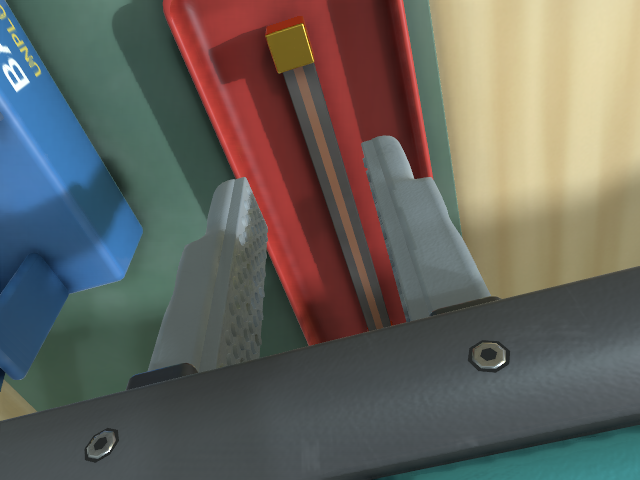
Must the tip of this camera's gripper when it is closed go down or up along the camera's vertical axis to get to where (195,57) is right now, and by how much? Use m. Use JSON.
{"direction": "up", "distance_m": 0.060}

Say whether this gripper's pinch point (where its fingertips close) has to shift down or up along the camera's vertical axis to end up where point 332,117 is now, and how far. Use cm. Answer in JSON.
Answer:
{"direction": "up", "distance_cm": 4.3}

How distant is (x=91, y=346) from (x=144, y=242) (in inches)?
3.82

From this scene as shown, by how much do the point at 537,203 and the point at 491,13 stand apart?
11.6cm

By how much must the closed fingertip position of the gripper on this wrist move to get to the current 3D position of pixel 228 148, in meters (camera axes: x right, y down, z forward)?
(-0.039, -0.025, 0.072)

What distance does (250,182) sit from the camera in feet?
0.814

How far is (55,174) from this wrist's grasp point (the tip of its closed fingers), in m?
0.121

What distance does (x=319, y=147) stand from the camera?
0.761 ft

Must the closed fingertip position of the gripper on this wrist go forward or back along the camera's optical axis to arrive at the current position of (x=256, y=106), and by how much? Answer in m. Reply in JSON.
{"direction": "forward", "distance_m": 0.084}

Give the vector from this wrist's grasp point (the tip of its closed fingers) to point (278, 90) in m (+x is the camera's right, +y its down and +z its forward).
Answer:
(-0.017, -0.054, 0.080)

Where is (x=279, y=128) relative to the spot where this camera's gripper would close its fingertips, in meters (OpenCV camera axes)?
(-0.017, -0.038, 0.091)

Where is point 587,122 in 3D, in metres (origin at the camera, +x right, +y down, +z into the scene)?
(0.144, -0.063, 0.267)

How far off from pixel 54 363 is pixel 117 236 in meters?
0.150

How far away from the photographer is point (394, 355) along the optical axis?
63 millimetres

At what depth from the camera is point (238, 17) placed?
0.213 m

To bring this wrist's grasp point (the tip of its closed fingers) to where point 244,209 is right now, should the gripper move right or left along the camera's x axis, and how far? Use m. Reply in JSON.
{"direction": "left", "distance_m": 0.018}

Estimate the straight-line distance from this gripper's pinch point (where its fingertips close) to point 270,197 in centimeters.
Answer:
11.5

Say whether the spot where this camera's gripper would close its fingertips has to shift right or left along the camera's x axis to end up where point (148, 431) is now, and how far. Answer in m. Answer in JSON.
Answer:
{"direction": "left", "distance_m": 0.020}

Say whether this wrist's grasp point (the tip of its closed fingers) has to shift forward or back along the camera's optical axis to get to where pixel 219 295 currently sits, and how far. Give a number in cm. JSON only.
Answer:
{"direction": "back", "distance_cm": 4.7}

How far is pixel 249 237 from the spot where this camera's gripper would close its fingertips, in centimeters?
2.9
